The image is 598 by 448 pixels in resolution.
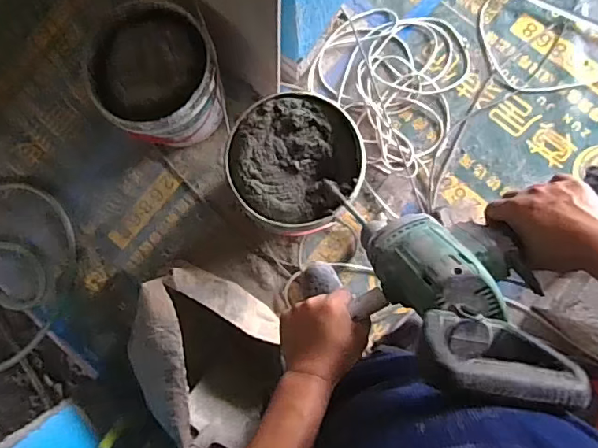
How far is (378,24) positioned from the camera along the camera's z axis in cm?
145.1

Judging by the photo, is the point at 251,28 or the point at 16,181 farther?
the point at 16,181

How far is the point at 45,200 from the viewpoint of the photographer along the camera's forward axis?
1448mm

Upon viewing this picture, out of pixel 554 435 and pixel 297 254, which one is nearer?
pixel 554 435

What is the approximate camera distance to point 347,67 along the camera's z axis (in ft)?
4.78

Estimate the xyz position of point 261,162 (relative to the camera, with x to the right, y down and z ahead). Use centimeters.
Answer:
(-8.9, -14.1, 112.8)

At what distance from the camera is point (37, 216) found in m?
1.44

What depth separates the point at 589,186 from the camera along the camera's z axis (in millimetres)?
554

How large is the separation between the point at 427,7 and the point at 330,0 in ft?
1.40

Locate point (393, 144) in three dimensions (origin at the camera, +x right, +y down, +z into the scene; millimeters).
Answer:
(260, -227, 1438)

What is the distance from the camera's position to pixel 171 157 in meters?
1.45

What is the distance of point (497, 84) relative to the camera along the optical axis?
4.782ft

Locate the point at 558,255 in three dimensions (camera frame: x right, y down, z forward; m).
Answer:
(0.252, 0.029, 0.525)

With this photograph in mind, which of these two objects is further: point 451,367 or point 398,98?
point 398,98

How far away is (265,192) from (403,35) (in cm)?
68.5

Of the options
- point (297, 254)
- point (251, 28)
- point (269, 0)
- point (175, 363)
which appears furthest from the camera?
point (297, 254)

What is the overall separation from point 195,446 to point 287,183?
24.05 inches

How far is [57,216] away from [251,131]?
2.398 ft

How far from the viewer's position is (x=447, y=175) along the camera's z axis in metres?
1.45

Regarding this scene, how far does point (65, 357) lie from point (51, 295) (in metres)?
0.19

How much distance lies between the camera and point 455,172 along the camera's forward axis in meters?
1.45

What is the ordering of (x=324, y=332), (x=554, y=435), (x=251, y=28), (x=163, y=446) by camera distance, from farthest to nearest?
(x=163, y=446), (x=251, y=28), (x=324, y=332), (x=554, y=435)

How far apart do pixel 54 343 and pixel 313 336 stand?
1177 millimetres
